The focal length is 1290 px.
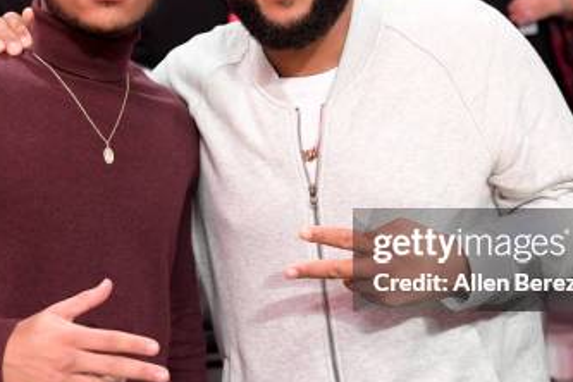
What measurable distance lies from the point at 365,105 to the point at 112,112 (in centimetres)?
36

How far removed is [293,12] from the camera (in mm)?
1820

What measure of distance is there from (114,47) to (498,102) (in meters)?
0.55

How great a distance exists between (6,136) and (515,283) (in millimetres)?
711

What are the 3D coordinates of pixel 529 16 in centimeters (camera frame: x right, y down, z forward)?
(79, -57, 417)

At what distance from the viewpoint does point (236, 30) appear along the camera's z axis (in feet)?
6.67

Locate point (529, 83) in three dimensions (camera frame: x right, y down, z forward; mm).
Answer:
(347, -154, 1844)

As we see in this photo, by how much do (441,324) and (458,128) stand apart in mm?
277

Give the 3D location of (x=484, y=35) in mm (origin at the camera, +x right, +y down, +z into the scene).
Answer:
(286, -225, 1860)

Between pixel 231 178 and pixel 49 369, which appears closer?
pixel 49 369

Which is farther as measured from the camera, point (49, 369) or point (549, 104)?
point (549, 104)

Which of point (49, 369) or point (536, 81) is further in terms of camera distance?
point (536, 81)

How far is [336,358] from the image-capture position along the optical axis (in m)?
1.82

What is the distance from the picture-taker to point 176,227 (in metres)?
1.83

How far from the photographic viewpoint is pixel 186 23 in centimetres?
370

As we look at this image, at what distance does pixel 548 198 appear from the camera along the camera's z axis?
1806 millimetres

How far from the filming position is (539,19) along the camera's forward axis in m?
4.22

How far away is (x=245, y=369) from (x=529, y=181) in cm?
49

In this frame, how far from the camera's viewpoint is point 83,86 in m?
1.78

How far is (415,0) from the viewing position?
1922 millimetres

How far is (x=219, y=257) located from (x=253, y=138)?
0.62 feet
